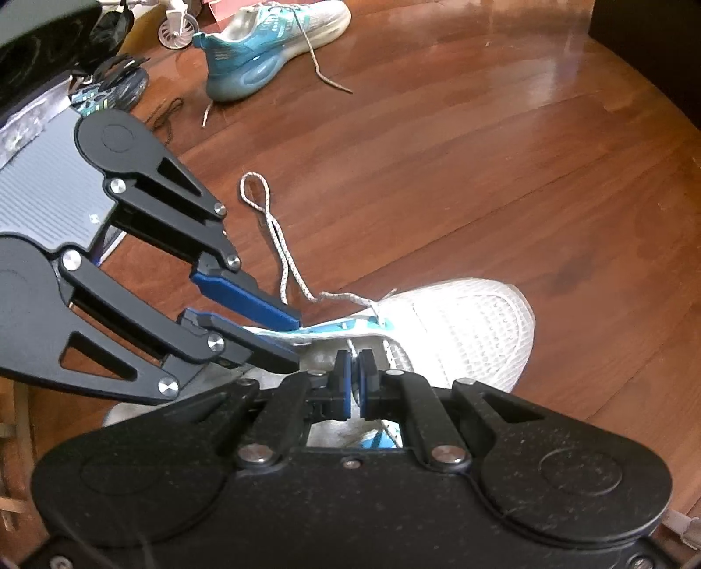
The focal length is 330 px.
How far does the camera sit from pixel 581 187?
9.67 inches

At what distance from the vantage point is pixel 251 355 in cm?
13.2

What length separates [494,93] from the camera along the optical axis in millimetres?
307

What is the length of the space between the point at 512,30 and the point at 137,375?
622 mm

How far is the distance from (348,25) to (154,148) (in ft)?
1.600

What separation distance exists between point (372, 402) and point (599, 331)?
0.213 metres

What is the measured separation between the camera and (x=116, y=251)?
12.73 inches

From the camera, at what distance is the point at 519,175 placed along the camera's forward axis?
261 millimetres

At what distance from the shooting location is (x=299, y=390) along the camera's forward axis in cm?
9.0

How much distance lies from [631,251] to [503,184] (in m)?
0.140

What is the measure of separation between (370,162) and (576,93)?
0.301m

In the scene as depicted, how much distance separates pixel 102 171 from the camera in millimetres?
97

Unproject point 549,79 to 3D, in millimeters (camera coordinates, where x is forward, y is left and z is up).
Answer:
(308, -259, 268)

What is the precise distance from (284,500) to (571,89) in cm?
48.3

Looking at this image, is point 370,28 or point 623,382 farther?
point 370,28

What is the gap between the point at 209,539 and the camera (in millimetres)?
32

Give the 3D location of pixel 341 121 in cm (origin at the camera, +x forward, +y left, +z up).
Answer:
(32.4, 1.1, 17.4)

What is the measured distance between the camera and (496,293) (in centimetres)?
17.7

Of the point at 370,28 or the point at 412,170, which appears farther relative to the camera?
the point at 370,28

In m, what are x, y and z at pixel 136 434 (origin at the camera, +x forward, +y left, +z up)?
(0.054, 0.047, -0.033)

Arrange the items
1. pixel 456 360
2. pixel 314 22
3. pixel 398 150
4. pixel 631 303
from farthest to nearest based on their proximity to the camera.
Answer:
1. pixel 314 22
2. pixel 398 150
3. pixel 631 303
4. pixel 456 360

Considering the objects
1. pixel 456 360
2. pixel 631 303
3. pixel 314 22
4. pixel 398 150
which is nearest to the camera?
pixel 456 360

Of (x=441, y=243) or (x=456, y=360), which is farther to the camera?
(x=441, y=243)
